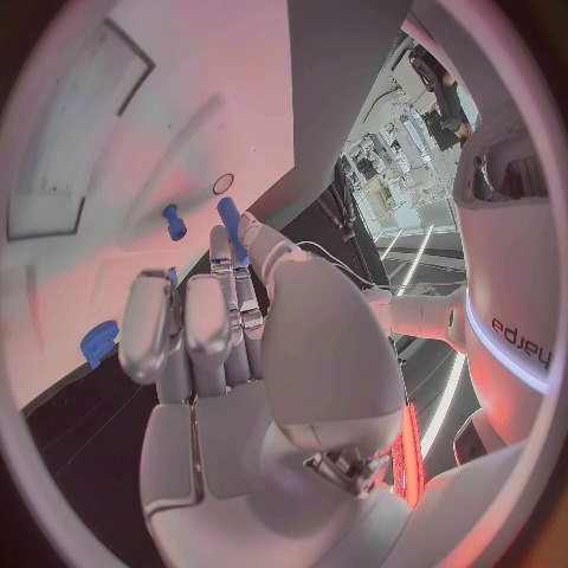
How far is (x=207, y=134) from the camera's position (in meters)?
0.077

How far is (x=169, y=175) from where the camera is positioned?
79 mm

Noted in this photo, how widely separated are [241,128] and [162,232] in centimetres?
9.5

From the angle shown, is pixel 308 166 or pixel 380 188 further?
pixel 380 188

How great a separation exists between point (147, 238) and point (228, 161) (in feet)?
0.280

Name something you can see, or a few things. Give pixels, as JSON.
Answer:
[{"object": "blue peg", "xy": [231, 228]}]

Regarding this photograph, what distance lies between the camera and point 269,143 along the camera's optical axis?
0.130 metres

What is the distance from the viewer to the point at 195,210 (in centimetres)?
13.0

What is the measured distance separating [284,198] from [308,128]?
167mm

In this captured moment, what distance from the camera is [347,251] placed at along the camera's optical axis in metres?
0.641

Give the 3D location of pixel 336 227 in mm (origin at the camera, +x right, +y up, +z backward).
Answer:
(247, 189, -638)

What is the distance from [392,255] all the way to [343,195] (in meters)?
4.275

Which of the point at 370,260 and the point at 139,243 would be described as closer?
the point at 139,243

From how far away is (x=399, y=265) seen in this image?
138.03 inches

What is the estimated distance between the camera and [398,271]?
11.372 feet

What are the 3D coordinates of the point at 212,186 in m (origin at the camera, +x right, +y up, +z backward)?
(-0.058, 0.068, -0.122)

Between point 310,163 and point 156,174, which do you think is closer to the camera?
point 156,174

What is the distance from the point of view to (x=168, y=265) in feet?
0.546
